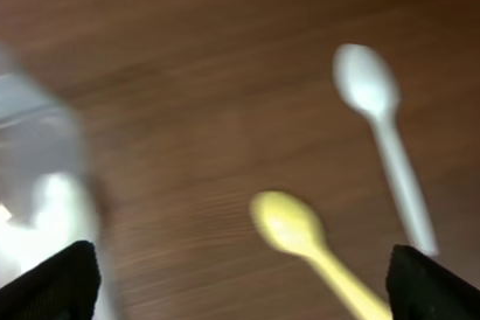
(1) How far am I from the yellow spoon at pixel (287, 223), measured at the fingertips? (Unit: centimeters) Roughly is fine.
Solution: 19cm.
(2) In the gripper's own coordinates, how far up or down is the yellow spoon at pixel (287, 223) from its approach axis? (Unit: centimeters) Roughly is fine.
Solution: Down: 11cm.
